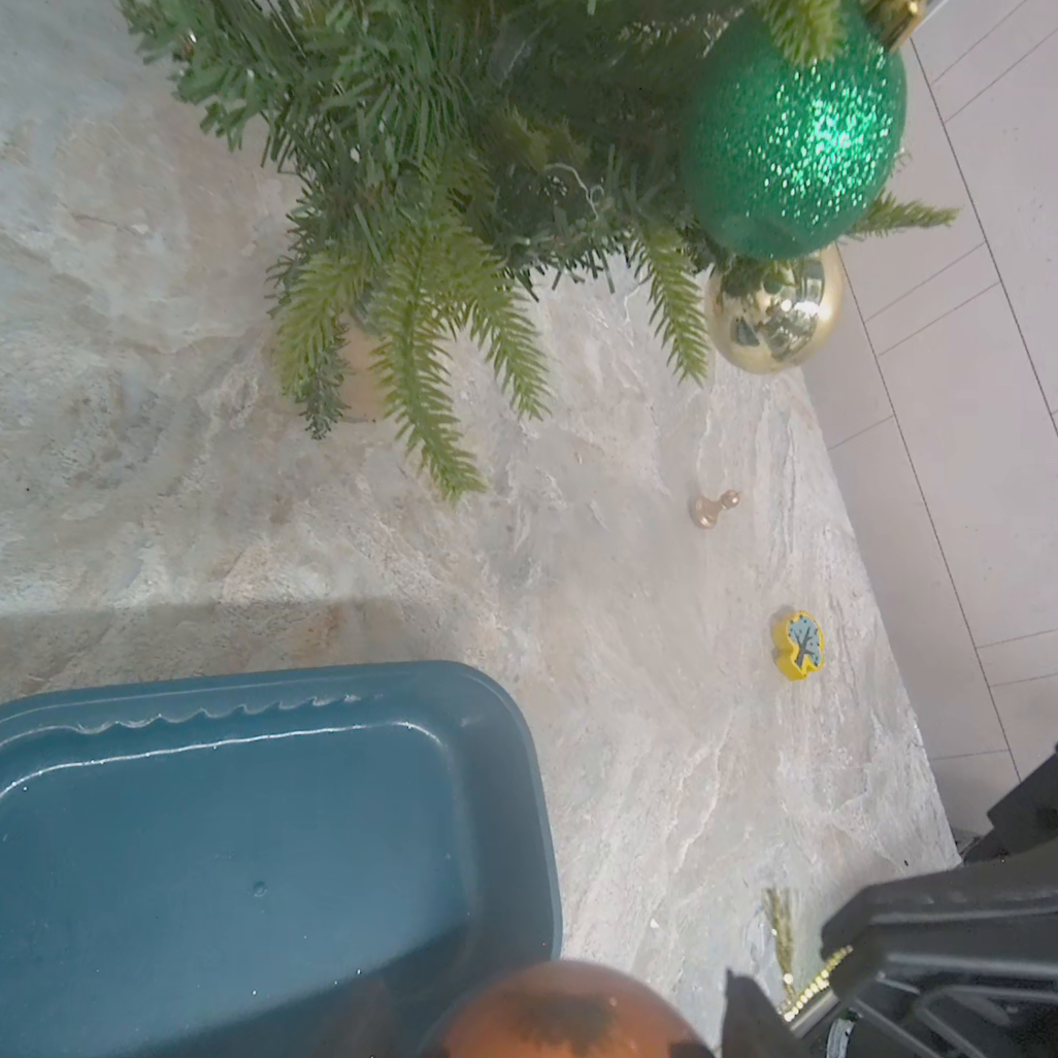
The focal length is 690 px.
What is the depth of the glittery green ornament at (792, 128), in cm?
17.1
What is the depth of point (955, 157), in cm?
62.8
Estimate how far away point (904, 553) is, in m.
0.722
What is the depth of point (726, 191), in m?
0.186
